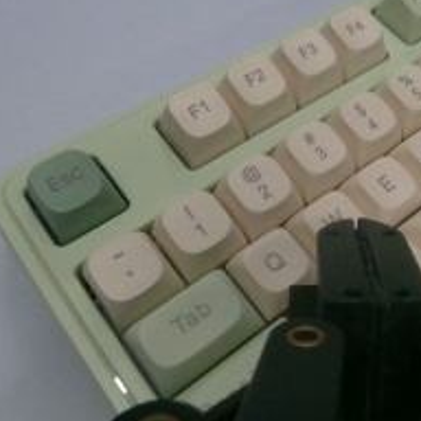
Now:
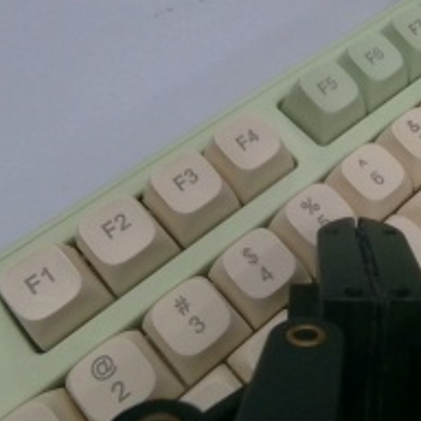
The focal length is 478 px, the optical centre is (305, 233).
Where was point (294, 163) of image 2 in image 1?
[386, 55]
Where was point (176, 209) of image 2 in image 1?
[302, 71]
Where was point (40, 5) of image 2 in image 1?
out of view
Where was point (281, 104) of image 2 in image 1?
[375, 10]
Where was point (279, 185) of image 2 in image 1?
[375, 69]
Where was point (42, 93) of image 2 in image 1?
[149, 1]
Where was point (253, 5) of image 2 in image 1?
out of view
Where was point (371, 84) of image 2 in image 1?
out of view
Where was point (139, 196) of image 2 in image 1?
[272, 58]
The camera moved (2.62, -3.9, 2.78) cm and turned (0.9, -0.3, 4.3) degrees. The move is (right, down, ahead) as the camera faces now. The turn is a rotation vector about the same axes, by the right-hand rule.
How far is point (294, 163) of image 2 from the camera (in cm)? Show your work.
Same point in image 1: (386, 55)
Lens distortion: small
Corrected for the turn = (386, 55) rotated by (-0.9, 0.3, -4.3) degrees = (375, 58)
Shift in y = 58 - 163 = -105 px
Pixels from centre = 58 - 233 = -175 px
Depth = (focal length · move down - pixels from centre · move ahead) / shift = (478 · (-3.9) - (-175) · 2.78) / (-105) = (-1864.2 - (-486.5)) / (-105) = -1377.7 / (-105) = 13.1 cm
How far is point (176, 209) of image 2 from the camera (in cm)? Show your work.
Same point in image 1: (302, 71)
Lens distortion: small
Corrected for the turn = (302, 71) rotated by (-0.9, 0.3, -4.3) degrees = (293, 80)
Shift in y = 80 - 209 = -129 px
Pixels from centre = 80 - 233 = -153 px
Depth = (focal length · move down - pixels from centre · move ahead) / shift = (478 · (-3.9) - (-153) · 2.78) / (-129) = (-1864.2 - (-425.34)) / (-129) = -1438.86 / (-129) = 11.2 cm
